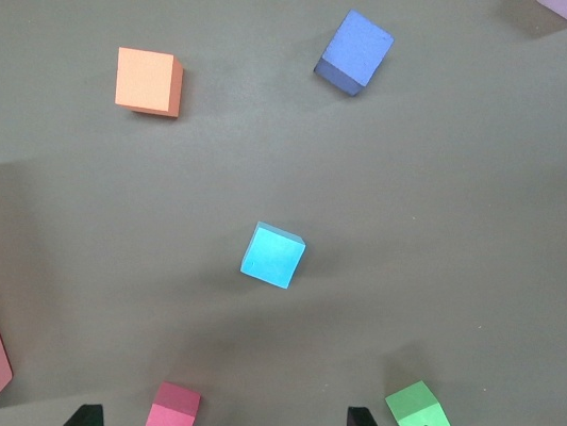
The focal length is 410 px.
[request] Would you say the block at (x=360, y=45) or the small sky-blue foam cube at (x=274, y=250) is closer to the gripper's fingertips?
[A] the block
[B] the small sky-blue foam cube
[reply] [B]
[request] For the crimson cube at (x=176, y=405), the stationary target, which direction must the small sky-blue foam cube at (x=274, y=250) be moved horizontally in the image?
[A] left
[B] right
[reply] [A]
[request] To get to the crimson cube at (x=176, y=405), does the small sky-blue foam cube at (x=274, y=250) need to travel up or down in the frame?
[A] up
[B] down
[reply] [B]
